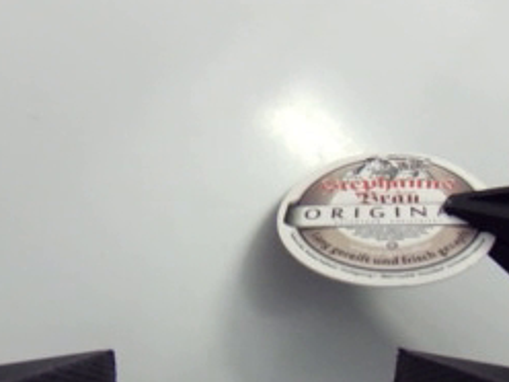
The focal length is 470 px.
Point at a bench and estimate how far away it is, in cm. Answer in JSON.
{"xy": [29, 111], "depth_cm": 21.4}
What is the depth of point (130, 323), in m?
0.21
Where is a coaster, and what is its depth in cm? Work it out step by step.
Position in the image: (380, 228)
Edge pixels: (278, 220), (456, 220)
Apparent size = 456 - 278 = 178 px
Physical size ≈ 7.9 cm
Depth = focal length * physical size / apparent size = 470 * 7.9 / 178 = 20.9 cm
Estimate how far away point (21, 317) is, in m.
0.19
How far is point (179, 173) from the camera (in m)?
0.23
